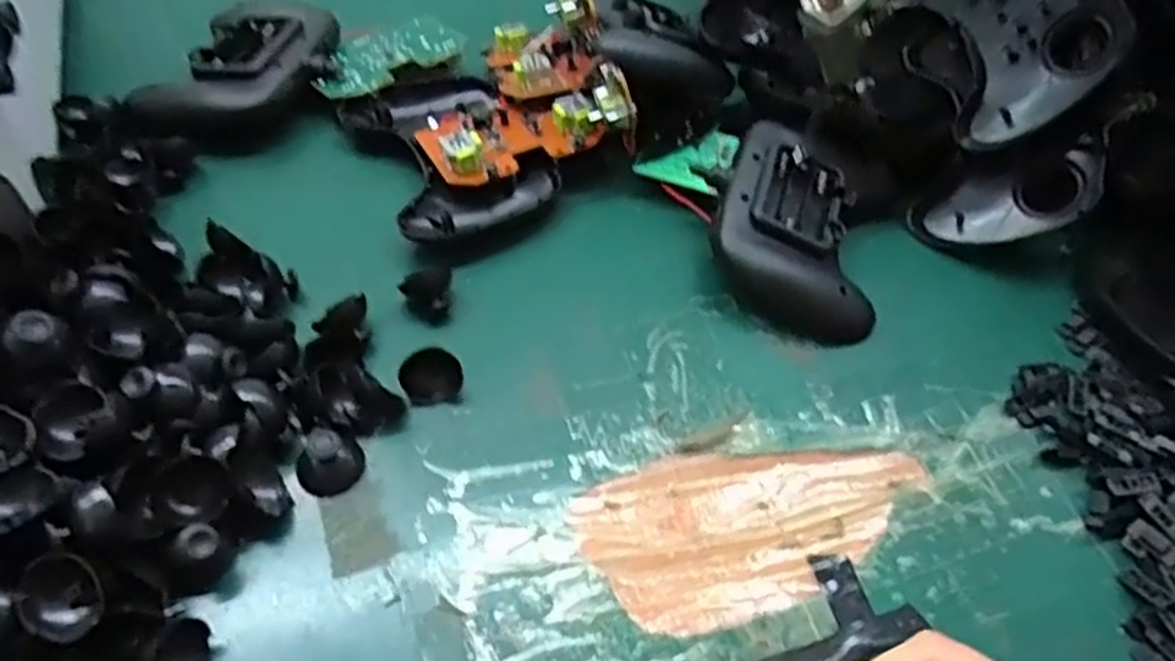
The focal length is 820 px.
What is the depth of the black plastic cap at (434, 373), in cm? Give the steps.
Endpoints: (397, 377), (464, 377)
Real size ≈ 2.9 cm
Size in the image = 464 − 397 = 67 px
Distance from the camera = focal length × real size / size in the image = 820 × 2.9 / 67 = 35.5 cm
